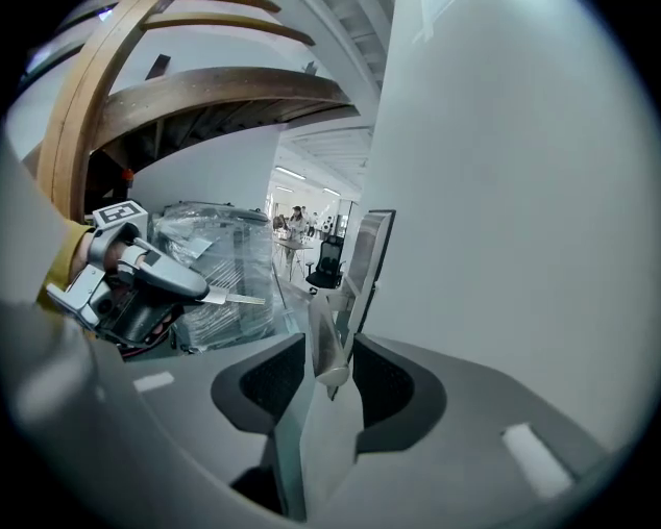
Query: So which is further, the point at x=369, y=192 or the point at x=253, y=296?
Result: the point at x=253, y=296
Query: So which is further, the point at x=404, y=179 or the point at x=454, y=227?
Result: the point at x=404, y=179
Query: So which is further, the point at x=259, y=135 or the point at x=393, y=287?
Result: the point at x=259, y=135
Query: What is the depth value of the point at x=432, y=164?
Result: 113 mm
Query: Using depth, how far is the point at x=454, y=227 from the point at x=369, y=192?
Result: 185 mm
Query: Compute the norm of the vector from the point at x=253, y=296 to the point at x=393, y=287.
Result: 1018 mm
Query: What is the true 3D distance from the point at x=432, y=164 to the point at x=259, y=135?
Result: 2540 mm
